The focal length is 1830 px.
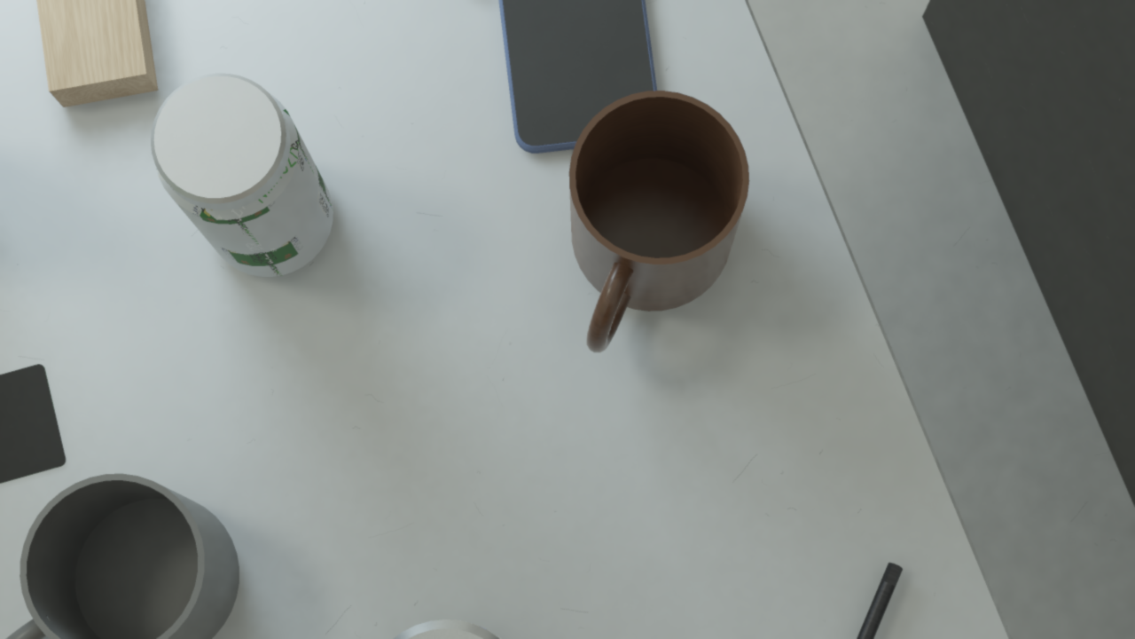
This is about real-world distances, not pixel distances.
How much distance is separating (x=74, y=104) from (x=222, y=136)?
0.18 metres

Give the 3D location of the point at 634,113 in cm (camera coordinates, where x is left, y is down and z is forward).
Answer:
(-3.2, -9.7, 86.3)

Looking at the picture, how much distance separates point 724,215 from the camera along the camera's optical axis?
0.94 metres

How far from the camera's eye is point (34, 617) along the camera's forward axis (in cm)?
81.9

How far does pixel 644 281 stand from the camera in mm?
865

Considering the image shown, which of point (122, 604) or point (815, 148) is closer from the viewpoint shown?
point (122, 604)

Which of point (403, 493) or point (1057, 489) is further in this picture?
point (1057, 489)

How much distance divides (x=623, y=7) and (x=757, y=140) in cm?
9.8

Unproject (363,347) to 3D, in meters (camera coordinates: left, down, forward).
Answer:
(0.103, 0.014, 0.927)

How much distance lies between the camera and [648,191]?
93.8 centimetres

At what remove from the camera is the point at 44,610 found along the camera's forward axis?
0.83 meters

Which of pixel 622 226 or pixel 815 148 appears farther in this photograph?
pixel 815 148

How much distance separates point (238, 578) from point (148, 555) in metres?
0.05

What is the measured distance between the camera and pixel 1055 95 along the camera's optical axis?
1.57 metres

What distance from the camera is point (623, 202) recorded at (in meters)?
0.94

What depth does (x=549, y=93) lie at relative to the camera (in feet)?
3.10

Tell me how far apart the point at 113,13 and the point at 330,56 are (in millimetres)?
112
